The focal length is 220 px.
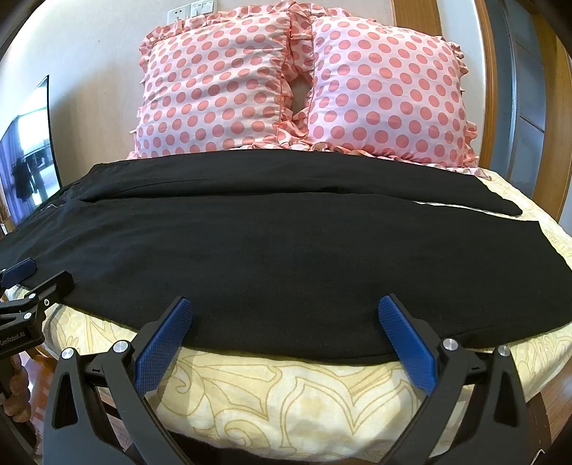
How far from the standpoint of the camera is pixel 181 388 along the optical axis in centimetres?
7.4

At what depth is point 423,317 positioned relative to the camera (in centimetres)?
10.0

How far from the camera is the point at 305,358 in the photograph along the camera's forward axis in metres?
0.091

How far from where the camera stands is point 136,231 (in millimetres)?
181

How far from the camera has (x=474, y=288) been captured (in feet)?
0.358

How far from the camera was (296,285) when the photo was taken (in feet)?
0.412

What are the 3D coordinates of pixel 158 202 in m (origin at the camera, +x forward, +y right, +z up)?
(0.238, -0.154, 0.037)

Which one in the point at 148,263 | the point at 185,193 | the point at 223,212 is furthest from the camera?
the point at 185,193

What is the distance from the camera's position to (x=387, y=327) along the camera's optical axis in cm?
9.3

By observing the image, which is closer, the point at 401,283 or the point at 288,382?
the point at 288,382

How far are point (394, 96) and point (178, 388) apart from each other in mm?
508

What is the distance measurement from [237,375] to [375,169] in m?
0.299

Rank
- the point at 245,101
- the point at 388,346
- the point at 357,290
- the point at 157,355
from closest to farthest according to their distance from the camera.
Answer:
the point at 157,355
the point at 388,346
the point at 357,290
the point at 245,101

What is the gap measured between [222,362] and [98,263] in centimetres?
14.8

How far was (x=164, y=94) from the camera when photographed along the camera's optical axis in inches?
16.81

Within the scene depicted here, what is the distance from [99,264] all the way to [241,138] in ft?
1.264

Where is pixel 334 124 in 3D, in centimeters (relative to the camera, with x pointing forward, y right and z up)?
(41.0, 9.8, 21.9)

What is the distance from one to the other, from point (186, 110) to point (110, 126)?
46.0cm

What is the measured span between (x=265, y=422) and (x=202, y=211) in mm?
189

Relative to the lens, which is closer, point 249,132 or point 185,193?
point 185,193

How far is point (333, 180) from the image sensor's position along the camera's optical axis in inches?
9.95

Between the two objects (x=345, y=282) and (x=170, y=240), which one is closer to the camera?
(x=345, y=282)

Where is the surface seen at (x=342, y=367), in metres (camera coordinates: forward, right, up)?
(0.086, 0.025, -0.061)
